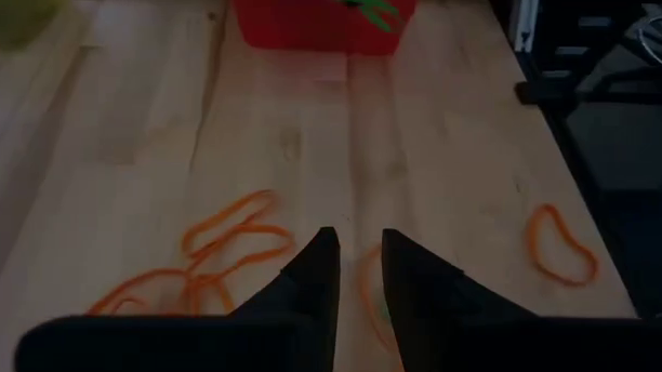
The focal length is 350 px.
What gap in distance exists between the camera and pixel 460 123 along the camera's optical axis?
0.334 metres

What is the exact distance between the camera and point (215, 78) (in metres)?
0.348

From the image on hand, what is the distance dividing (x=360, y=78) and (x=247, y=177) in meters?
0.161

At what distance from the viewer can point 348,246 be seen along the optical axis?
0.262 meters

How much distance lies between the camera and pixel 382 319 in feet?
0.772

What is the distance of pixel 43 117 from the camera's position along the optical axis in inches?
12.26

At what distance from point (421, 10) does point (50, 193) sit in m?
0.432

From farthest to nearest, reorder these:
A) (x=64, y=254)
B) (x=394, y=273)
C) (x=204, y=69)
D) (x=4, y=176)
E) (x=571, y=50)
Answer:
1. (x=571, y=50)
2. (x=204, y=69)
3. (x=4, y=176)
4. (x=64, y=254)
5. (x=394, y=273)

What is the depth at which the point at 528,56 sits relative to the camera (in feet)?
1.290

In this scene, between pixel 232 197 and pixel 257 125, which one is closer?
pixel 232 197

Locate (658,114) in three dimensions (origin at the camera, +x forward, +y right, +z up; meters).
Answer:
(1.366, 1.292, 0.284)

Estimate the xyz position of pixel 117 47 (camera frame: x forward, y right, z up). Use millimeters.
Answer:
(366, -225, 146)

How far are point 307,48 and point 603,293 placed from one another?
341mm

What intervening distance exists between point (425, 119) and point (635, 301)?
0.214 meters

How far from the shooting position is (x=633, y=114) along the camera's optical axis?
1360 mm

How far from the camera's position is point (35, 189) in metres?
0.272

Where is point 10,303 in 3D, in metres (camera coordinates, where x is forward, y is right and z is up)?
(0.228, -0.210, -0.077)

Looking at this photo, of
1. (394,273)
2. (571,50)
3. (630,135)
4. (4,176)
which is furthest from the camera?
(630,135)

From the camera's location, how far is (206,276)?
24.4cm

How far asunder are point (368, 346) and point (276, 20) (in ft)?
0.996

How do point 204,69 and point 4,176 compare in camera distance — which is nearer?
point 4,176

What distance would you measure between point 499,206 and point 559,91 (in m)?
0.160

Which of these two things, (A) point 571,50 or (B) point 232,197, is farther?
(A) point 571,50
